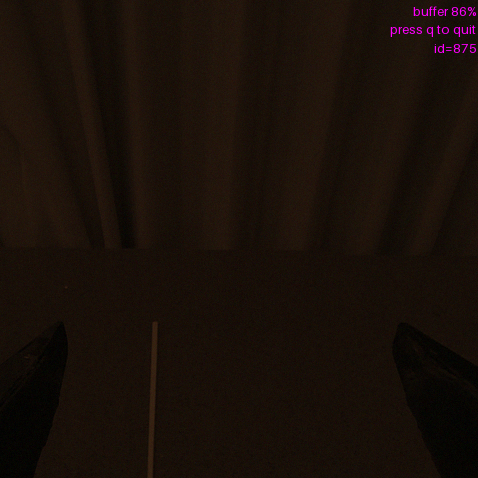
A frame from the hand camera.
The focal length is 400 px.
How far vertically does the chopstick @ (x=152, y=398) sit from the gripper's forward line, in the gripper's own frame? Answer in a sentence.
Looking through the wrist camera, the vertical separation between the gripper's forward line and the chopstick @ (x=152, y=398) is 28.2 centimetres down.

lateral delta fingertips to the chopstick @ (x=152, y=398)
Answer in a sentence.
I need to move sideways to line up with the chopstick @ (x=152, y=398), and the move is 4.8 centimetres left.

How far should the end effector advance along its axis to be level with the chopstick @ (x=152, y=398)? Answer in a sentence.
In the pointing direction, the distance still to close between the jaws and the chopstick @ (x=152, y=398) is 20.4 centimetres.

